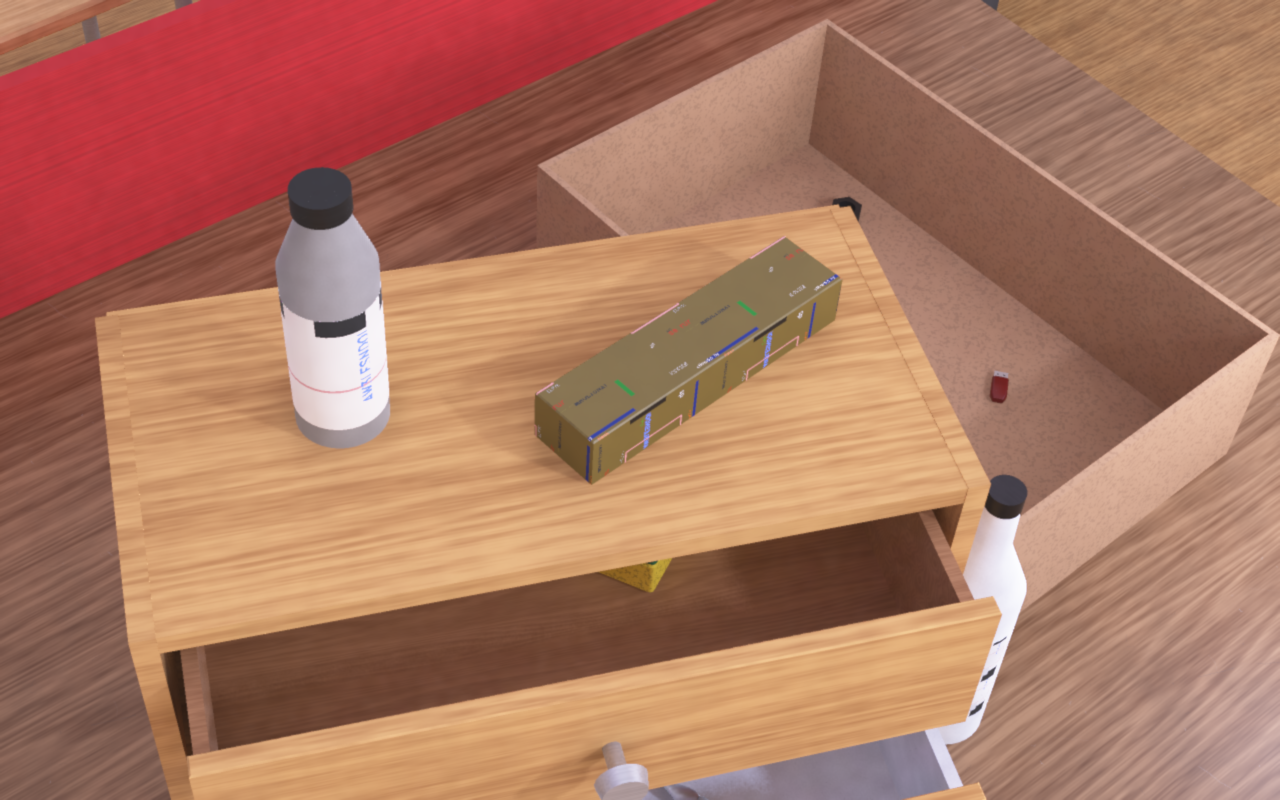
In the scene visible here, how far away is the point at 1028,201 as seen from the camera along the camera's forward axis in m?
1.858

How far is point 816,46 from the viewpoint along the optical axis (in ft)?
6.515

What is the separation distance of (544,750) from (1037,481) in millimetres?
970

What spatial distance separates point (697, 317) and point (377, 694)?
0.888 ft

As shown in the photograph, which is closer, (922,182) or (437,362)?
(437,362)

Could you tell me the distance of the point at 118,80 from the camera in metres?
1.761

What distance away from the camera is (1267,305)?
1962mm

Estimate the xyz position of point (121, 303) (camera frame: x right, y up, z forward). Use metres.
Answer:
(-0.532, 0.099, 1.875)

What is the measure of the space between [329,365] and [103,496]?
2.855 ft

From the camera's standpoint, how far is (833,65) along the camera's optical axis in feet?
6.554

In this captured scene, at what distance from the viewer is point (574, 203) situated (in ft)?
5.817

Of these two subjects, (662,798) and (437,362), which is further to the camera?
(662,798)

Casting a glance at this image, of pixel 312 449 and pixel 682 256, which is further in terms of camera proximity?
pixel 682 256

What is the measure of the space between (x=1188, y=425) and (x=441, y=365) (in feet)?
2.961

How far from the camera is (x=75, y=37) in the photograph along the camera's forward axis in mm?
3488

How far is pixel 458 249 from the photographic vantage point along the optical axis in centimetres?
195.5

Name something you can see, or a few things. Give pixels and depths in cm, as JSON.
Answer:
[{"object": "box", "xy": [685, 359], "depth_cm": 97.2}, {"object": "plug", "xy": [999, 387], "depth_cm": 184.4}]

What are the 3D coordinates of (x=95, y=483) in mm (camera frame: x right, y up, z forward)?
(-512, -78, 1717)
